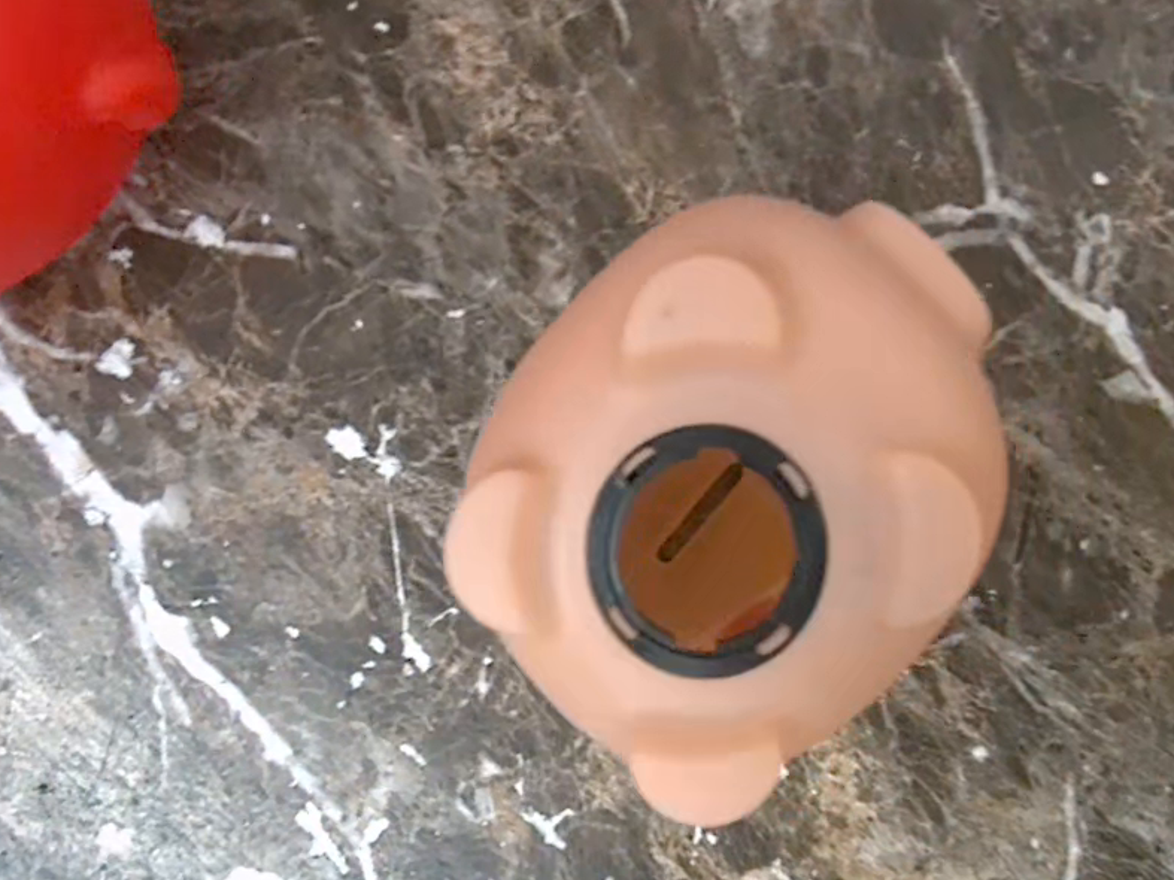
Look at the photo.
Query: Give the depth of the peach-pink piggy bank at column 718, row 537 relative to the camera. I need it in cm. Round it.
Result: 19
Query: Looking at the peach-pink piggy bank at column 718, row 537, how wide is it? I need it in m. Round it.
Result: 0.11
